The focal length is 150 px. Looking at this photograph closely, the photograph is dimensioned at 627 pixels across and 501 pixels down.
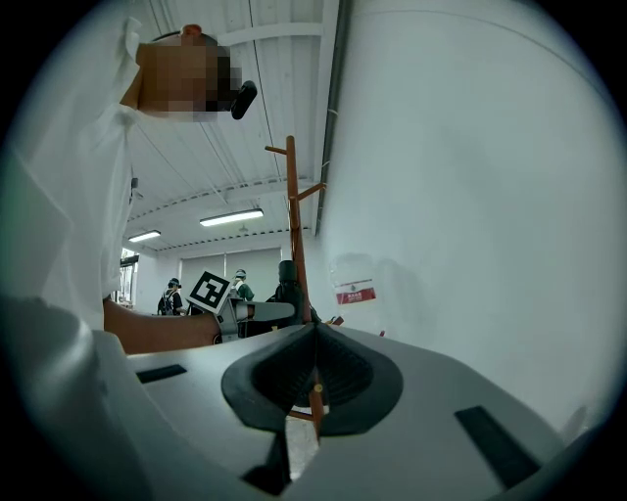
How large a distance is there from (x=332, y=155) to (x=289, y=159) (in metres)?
1.529

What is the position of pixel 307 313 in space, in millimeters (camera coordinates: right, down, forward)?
(-19, 137, 307)

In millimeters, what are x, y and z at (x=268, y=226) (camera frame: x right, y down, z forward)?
(-1198, -614, 3659)

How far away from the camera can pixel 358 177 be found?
1.031 metres

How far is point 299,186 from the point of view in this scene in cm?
226.9

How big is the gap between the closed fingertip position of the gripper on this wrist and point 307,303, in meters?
0.220

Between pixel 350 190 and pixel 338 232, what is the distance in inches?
26.77

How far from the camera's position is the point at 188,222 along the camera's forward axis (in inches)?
106.85

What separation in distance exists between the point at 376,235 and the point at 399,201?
0.291 m

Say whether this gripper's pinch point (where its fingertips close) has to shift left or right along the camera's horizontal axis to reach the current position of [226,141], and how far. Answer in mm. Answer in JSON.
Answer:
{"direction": "left", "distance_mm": 1088}

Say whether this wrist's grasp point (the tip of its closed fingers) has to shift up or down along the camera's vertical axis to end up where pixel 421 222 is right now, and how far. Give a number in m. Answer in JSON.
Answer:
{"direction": "up", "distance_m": 0.157}

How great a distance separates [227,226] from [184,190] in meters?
1.426

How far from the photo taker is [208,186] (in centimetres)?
201.6

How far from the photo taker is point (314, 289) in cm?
349.9

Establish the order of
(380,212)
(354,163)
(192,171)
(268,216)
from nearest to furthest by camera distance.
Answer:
(380,212), (354,163), (192,171), (268,216)

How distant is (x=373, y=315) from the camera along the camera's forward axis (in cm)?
68.8

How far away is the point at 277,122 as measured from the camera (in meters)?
1.349

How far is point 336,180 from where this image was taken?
167.2 cm

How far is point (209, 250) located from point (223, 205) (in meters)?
2.164

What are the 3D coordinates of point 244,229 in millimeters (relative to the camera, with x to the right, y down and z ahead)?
(-1785, -527, 3475)

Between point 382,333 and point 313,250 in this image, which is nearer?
point 382,333

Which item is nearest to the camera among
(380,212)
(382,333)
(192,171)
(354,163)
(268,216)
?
(382,333)

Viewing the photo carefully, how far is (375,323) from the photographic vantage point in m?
0.687

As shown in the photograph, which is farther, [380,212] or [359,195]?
[359,195]

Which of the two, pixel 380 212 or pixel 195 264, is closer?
pixel 380 212

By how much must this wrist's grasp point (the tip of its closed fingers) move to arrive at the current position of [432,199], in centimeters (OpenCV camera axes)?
(39.9, -22.6, 30.1)

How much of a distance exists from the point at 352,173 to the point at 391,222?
68.2cm
